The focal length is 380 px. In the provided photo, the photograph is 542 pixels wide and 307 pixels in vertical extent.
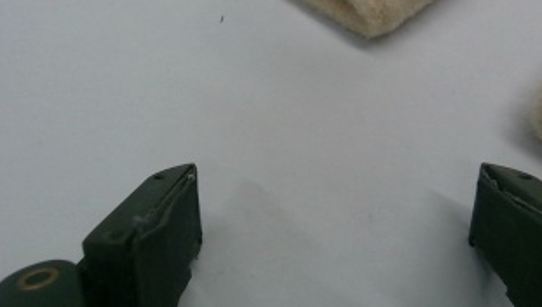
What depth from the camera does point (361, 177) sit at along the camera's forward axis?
111mm

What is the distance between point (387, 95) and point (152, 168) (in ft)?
0.260

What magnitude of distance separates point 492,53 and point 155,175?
0.123 meters

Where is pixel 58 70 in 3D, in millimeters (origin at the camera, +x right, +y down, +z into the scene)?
(-76, -30, 143)

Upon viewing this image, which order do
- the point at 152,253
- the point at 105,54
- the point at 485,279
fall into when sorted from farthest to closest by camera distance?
the point at 105,54
the point at 485,279
the point at 152,253

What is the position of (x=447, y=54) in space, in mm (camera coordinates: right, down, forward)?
(64, -36, 133)

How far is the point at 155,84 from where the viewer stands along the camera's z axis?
13.6cm

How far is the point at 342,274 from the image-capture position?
0.096 meters

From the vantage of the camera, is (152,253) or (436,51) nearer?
(152,253)

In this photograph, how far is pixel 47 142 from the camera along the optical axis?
127mm

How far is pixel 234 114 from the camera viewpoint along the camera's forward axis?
4.97 inches

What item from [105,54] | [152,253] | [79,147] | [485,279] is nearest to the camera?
[152,253]

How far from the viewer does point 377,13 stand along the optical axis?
128 mm

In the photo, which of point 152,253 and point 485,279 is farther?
point 485,279

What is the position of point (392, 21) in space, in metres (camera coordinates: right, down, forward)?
(0.043, -0.046, 0.130)

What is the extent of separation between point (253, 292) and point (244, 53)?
84mm

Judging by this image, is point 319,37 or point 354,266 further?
point 319,37

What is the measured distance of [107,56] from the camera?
0.476 feet

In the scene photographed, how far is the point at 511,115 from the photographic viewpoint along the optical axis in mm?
118

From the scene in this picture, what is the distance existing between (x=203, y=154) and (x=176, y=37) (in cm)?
5.4

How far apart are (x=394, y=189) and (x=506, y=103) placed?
52 millimetres

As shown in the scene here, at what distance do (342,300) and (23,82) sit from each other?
0.131 m

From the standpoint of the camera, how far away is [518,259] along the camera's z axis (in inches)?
2.76
